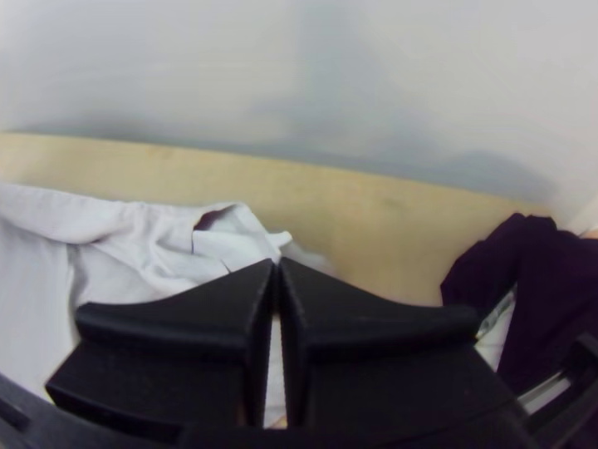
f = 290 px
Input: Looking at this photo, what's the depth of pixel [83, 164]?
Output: 33.0 cm.
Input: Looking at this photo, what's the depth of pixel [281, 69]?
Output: 28.4 cm.
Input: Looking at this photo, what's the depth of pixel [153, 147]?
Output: 34.9 cm.
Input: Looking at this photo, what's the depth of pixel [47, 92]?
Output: 30.3 cm.
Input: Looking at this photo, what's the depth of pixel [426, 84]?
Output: 27.7 cm.
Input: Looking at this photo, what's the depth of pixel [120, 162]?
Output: 33.4 cm.
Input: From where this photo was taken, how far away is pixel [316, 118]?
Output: 34.2 cm.
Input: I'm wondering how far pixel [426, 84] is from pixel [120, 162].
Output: 41.1 cm.
